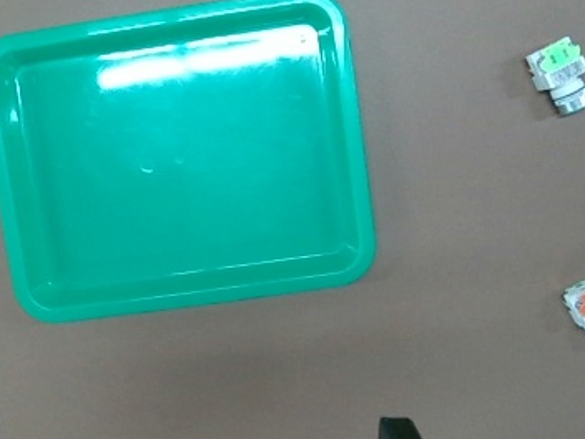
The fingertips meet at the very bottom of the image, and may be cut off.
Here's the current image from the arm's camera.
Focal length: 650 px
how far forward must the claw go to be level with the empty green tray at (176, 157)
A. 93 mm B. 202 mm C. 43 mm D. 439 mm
D
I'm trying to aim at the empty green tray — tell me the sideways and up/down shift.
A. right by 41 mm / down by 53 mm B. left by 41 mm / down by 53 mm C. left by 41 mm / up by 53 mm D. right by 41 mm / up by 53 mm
C
